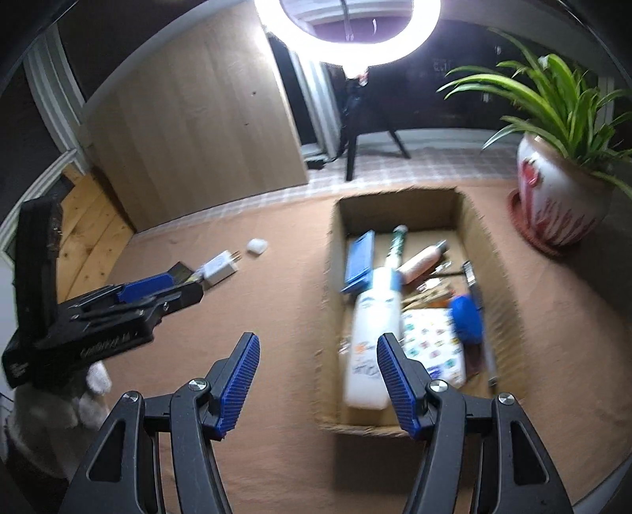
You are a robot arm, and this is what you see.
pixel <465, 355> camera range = 19.3 centimeters.
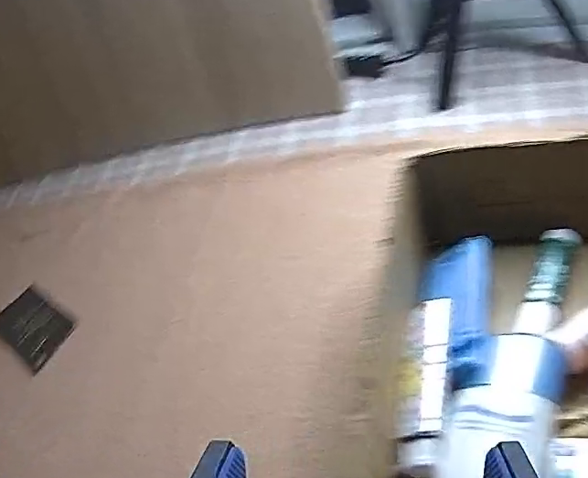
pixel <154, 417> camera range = 30.1 centimeters.
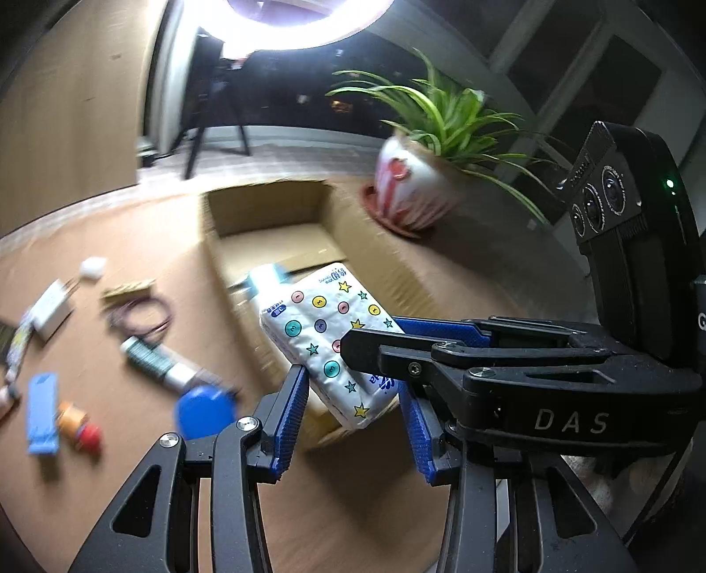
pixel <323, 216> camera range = 34.7 centimeters.
